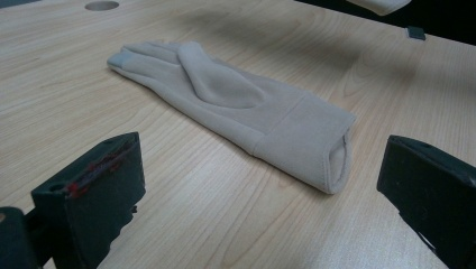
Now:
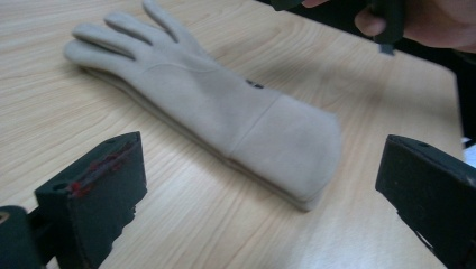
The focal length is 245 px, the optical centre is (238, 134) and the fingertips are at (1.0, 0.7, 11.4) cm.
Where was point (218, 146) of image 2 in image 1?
[240, 144]
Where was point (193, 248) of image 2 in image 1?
[218, 232]
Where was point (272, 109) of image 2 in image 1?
[292, 108]
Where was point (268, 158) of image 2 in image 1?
[289, 155]
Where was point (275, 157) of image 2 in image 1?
[296, 153]
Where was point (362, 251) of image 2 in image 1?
[387, 238]
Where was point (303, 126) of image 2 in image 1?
[323, 123]
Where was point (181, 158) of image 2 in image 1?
[205, 150]
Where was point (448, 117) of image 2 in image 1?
out of view
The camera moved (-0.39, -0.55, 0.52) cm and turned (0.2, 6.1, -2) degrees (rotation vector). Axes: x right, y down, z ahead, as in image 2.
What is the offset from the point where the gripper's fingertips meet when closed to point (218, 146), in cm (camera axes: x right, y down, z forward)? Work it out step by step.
In image 1: (240, 144)
Lens distortion: small
Without the rotation = (240, 144) rotated by (-0.2, -6.1, 2) degrees = (213, 145)
Shift in x = 213 - 218 = -5 px, too small to triangulate
Depth by eye ≈ 16.4 cm
Right of the camera = (x - centre x) * depth / focal length = (218 - 238) * 16.4 / 245 = -1.3 cm
Down from the camera = (y - centre y) * depth / focal length = (146 - 134) * 16.4 / 245 = 0.8 cm
From the fingertips = (right, down, depth) - fingertips = (-1.3, 0.8, 16.4) - (1.0, 0.7, 11.4) = (-2.3, 0.1, 5.0) cm
Between the fingers? no
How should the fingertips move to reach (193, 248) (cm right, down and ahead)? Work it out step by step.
In image 1: (218, 232)
Lens distortion: small
Without the rotation = (218, 232) rotated by (-0.2, -6.1, 2) degrees = (188, 233)
Shift in y = 233 - 248 = -15 px
Pixels from centre = 233 - 134 = 99 px
Depth = (focal length * move down - pixels from centre * move ahead) / shift = (245 * (-0.55) - 99 * 0.52) / (-15) = (-134.75 - 51.48) / (-15) = -186.23 / (-15) = 12.4 cm
Right of the camera = (x - centre x) * depth / focal length = (193 - 238) * 12.4 / 245 = -2.3 cm
Down from the camera = (y - centre y) * depth / focal length = (248 - 134) * 12.4 / 245 = 5.8 cm
From the fingertips = (right, down, depth) - fingertips = (-2.3, 5.8, 12.4) - (1.0, 0.7, 11.4) = (-3.3, 5.1, 1.0) cm
Between the fingers? no
